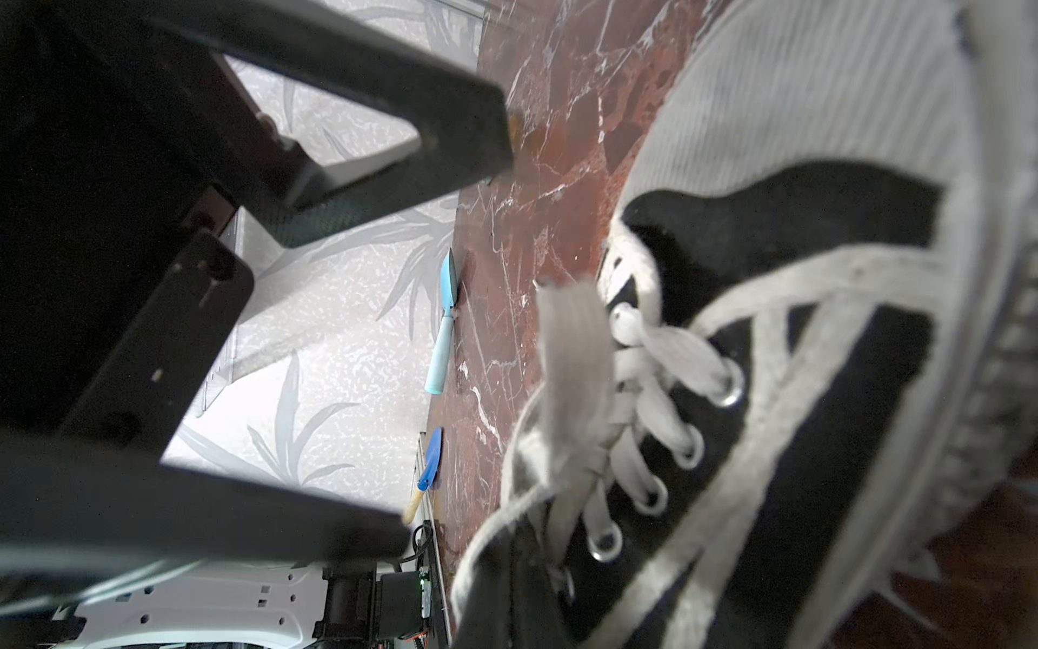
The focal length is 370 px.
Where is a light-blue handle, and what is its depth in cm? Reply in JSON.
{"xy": [441, 352], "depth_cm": 51.4}
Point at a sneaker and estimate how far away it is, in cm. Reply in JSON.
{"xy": [784, 411], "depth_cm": 5.7}
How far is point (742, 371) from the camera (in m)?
0.064
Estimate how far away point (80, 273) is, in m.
0.072
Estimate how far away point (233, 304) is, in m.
0.097
